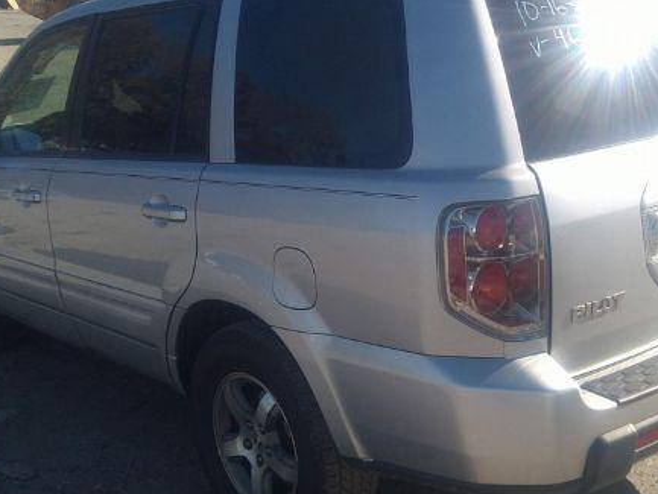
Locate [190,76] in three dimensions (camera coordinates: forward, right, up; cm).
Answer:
(361, -51, 64)

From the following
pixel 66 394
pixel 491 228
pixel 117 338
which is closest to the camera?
pixel 491 228

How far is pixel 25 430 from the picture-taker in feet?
15.2

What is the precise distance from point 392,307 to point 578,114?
80 cm

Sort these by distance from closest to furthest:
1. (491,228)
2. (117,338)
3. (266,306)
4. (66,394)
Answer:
(491,228) → (266,306) → (117,338) → (66,394)

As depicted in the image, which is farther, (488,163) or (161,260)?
(161,260)

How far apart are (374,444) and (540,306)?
26.4 inches

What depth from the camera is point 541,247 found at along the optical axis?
255 cm

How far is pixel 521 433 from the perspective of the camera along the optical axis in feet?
8.33

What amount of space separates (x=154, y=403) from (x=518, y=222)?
9.24ft

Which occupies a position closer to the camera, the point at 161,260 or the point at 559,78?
the point at 559,78

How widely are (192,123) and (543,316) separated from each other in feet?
5.22

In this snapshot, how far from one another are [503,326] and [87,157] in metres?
2.22

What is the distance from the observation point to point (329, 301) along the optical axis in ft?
9.47

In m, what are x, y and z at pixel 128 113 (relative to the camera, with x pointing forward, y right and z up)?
(3.93, -0.81, 0.54)

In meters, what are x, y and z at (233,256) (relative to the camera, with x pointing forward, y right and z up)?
(3.23, -0.32, -0.03)

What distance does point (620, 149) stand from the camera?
280 cm

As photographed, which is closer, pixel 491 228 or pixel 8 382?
pixel 491 228

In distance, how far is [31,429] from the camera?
464 centimetres

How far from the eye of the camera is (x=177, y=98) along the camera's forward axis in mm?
3661

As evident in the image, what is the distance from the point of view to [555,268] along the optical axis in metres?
2.57

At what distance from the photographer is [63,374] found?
5313mm

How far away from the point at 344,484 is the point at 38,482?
1.67m
